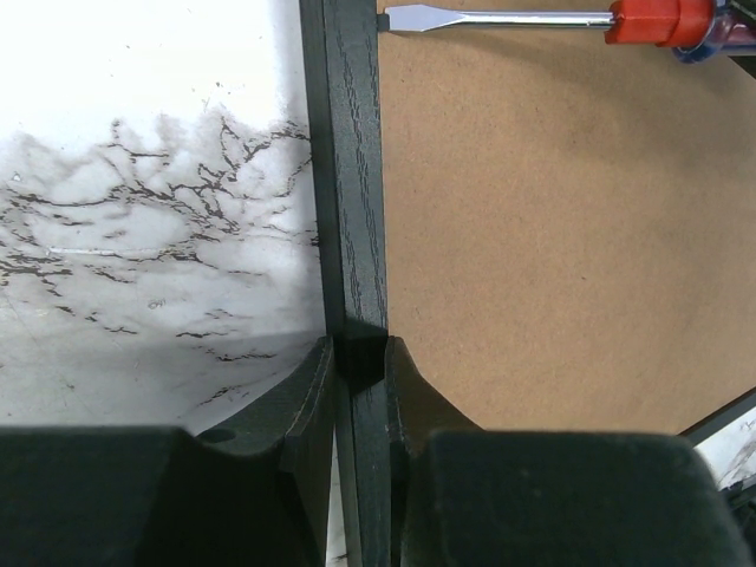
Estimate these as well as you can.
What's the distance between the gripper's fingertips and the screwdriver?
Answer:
about 5.0 in
